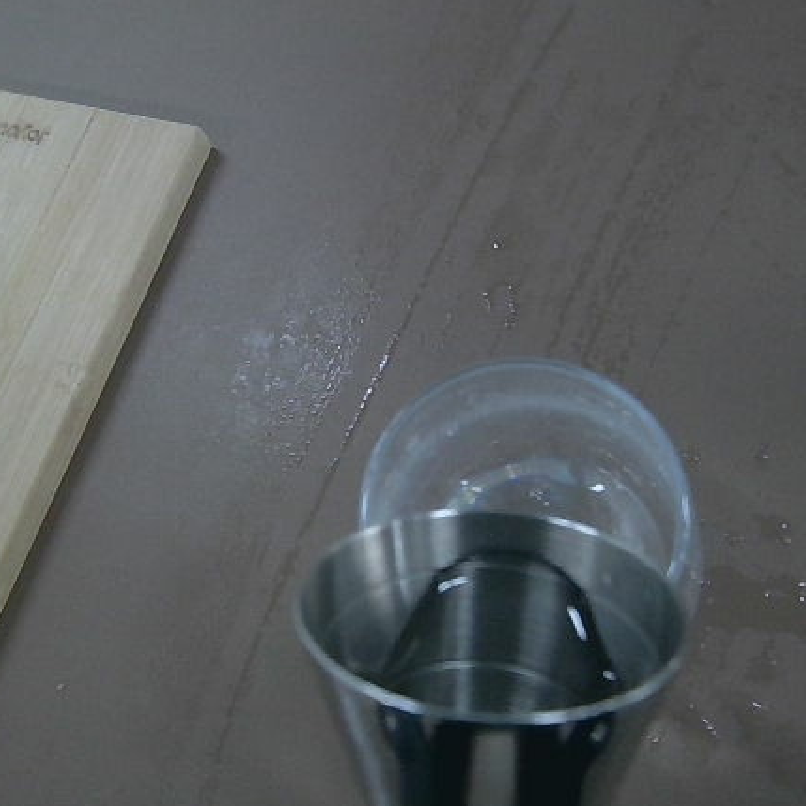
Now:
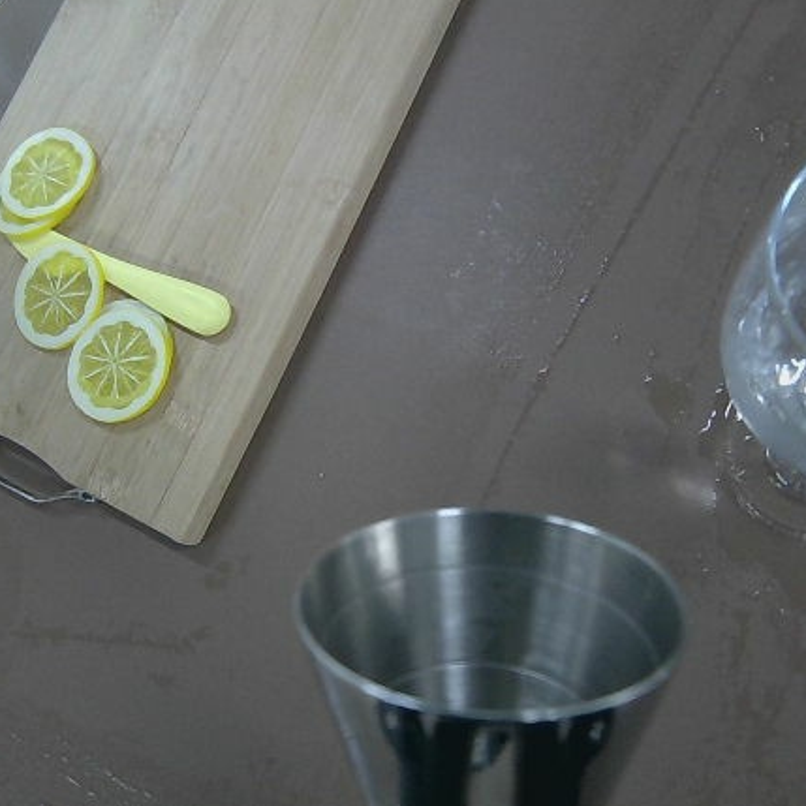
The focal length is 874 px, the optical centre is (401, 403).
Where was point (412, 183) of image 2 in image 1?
[154, 359]
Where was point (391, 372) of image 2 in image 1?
[135, 564]
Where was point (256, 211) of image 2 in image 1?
out of view
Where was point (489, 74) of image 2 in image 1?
[229, 246]
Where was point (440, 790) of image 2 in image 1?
on the gripper
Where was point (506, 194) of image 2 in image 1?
[249, 368]
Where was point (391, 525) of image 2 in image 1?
moved
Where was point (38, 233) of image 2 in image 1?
out of view
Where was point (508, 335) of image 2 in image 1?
[255, 516]
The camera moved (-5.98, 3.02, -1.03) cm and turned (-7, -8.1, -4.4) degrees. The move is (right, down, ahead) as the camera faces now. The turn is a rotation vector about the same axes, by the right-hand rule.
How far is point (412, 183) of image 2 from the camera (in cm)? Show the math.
Match in image 1: (154, 359)
Lens distortion: small
Without the rotation = (154, 359) rotated by (7, 8.1, 4.4) degrees = (289, 240)
Disparity in x = 289 − 412 = -123 px
Pixels from centre = 289 − 401 = -112 px
Depth = (focal length × move right − pixels from centre × move ahead) ÷ disparity = (874 × (-5.98) − (-112) × (-1.03)) ÷ (-123) = (-5226.52 − 115.36) ÷ (-123) = -5341.88 ÷ (-123) = 43.4 cm
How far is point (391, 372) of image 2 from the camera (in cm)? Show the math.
Match in image 1: (135, 564)
Lens distortion: small
Without the rotation = (135, 564) rotated by (7, 8.1, 4.4) degrees = (261, 437)
Disparity in x = 261 − 391 = -130 px
Pixels from centre = 261 − 401 = -140 px
Depth = (focal length × move right − pixels from centre × move ahead) ÷ disparity = (874 × (-5.98) − (-140) × (-1.03)) ÷ (-130) = (-5226.52 − 144.2) ÷ (-130) = -5370.72 ÷ (-130) = 41.3 cm
